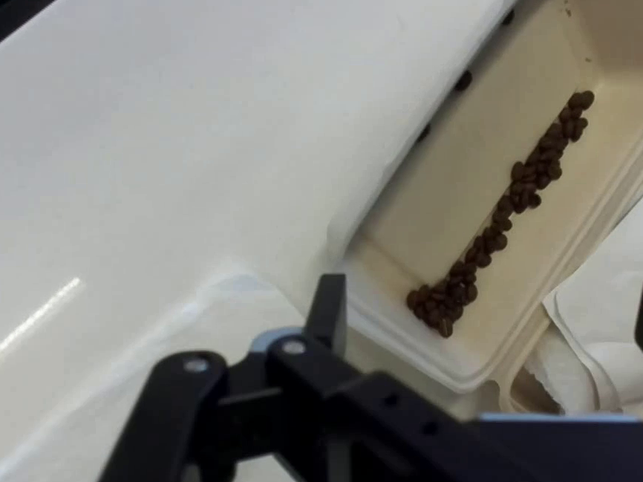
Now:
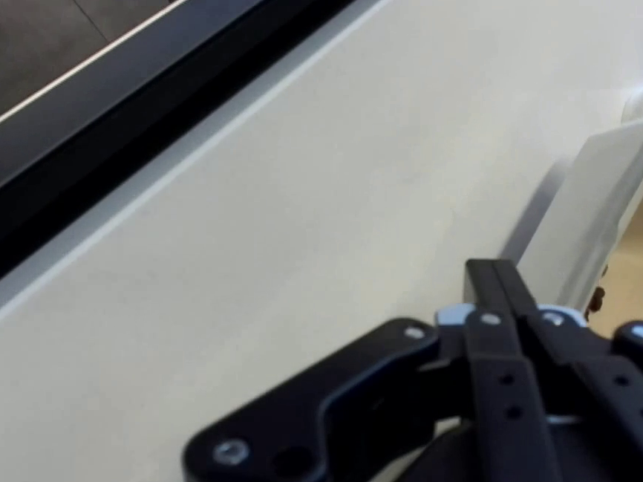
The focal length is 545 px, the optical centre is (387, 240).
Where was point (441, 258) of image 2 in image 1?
[389, 66]
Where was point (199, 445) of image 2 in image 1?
on the gripper
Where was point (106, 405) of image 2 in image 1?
[75, 144]
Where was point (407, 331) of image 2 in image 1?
on the gripper
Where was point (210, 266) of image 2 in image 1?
[155, 44]
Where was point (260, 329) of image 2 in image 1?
[205, 105]
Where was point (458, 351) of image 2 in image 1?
on the gripper
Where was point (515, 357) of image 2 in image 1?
on the gripper
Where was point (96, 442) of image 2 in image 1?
[69, 171]
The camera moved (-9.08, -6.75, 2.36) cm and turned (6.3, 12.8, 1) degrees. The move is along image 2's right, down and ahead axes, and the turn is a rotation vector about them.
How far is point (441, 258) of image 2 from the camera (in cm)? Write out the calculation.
In image 1: (389, 66)
Lens distortion: small
With the camera's turn undone = (389, 66) rotated by (-6.3, -12.8, -1) degrees = (264, 128)
Shift in x = 264 - 441 = -177 px
Pixels from centre = 264 - 387 = -123 px
Depth = (focal length · move right - pixels from centre · move ahead) / shift = (545 · (-9.08) - (-123) · 2.36) / (-177) = (-4948.6 - (-290.28)) / (-177) = -4658.32 / (-177) = 26.3 cm
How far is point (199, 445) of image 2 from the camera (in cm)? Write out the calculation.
In image 1: it moves with the camera, so can't triangulate
Estimated depth ≈ 8.7 cm
